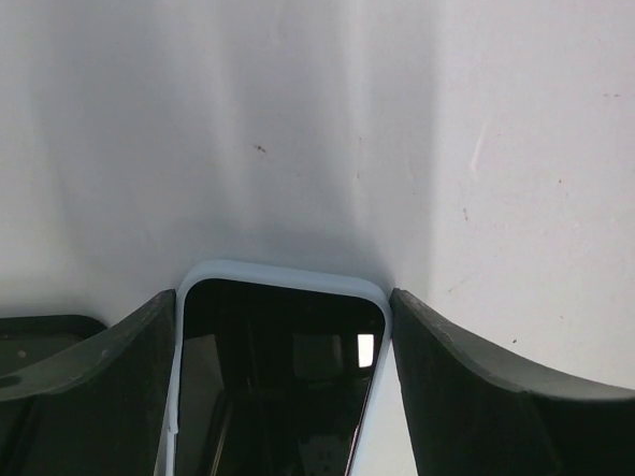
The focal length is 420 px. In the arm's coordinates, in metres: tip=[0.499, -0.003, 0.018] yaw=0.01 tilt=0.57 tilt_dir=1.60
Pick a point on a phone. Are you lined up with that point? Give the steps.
Phone: pixel (280, 356)
Where the gripper would land: (289, 291)
Offset right in the image ≈ -0.003 m
Offset up in the image ≈ -0.022 m
Image right, in the arm's axes = (cos(yaw), sin(yaw)) = (cos(0.01), sin(0.01)) = (1.000, 0.010)
Image up, in the arm's axes = (-sin(yaw), cos(yaw)) = (-0.010, 1.000)
Move = offset right * image right + offset up * image up = -0.003 * (1.000, 0.010) + (-0.022) * (-0.010, 1.000) = (-0.003, -0.022) m
Goal = tip + move = (0.499, -0.003) + (-0.003, -0.022) = (0.496, -0.025) m
Length of the move = sqrt((-0.003)^2 + (-0.022)^2) = 0.022 m
Lined up (within 0.02 m)? 0.022 >= 0.02, so no
